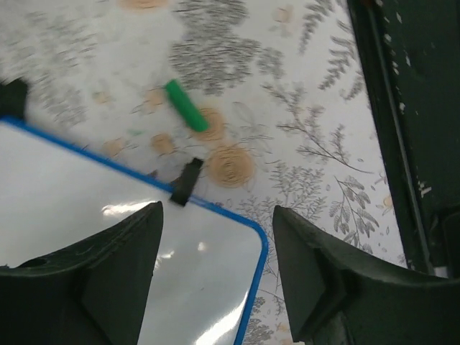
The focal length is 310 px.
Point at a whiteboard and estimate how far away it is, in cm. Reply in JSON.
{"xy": [18, 194], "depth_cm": 23.3}
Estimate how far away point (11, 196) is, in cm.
23.3
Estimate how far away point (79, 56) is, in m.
0.22
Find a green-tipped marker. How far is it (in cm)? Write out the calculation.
Position in the image: (187, 111)
Endpoints: (167, 83), (203, 131)
Span in the image = sqrt((203 - 167)^2 + (131 - 83)^2) = 60 px
Actual span: about 4.2 cm
Distance from the camera = focal length * actual span / span in the image = 310 * 4.2 / 60 = 21.7 cm
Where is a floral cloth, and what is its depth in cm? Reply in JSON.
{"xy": [259, 55], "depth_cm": 20.8}
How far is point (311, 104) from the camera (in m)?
0.22
